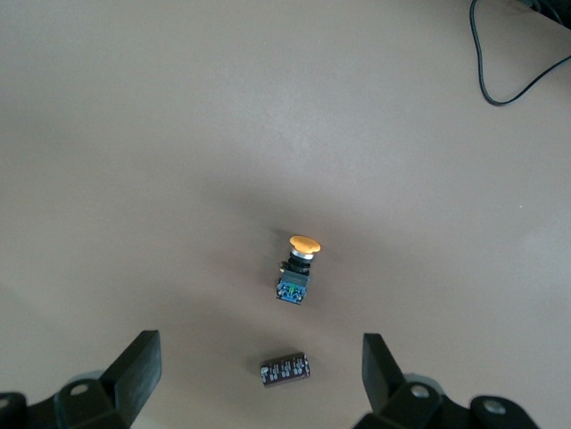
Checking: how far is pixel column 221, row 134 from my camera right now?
About 430 mm from the camera.
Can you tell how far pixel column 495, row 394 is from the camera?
Looks like 461 mm.
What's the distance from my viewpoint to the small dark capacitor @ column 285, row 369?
449 mm from the camera.
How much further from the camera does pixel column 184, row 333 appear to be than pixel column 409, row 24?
Approximately 76 mm.
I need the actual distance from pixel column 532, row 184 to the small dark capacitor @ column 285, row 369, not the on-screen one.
Approximately 385 mm.
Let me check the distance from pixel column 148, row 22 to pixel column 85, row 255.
Roughly 310 mm.
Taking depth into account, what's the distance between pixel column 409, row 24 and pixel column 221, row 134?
About 256 mm apart.
